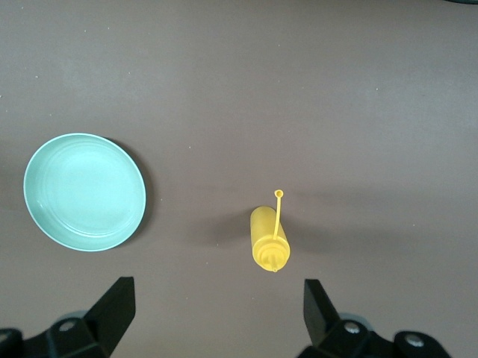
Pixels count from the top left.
<question>Forward gap along the gripper's axis between gripper tips and the yellow squeeze bottle? Use m. Answer in a sentence.</question>
<answer>For the fingertips to be even with the yellow squeeze bottle, the arm must advance 0.186 m.</answer>
<question>left or right of the jaws: the yellow squeeze bottle
Answer in a sentence.</question>
<answer>To reach the yellow squeeze bottle, the hand has to go right.</answer>
